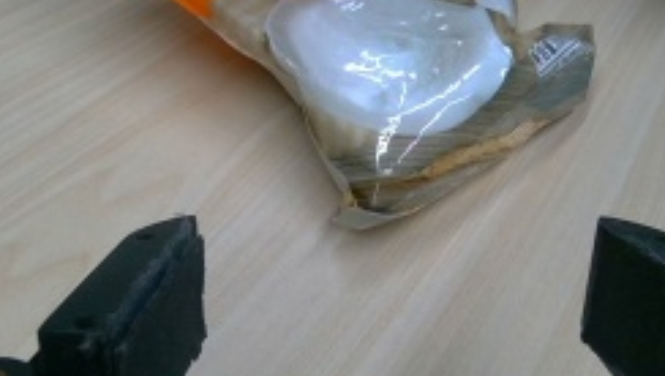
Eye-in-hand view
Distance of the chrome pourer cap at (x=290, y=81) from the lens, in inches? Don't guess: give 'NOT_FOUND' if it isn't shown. NOT_FOUND
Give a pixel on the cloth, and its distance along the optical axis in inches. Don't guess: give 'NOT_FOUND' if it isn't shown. NOT_FOUND
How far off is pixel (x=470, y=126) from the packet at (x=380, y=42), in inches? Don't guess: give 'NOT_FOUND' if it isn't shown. 1.8
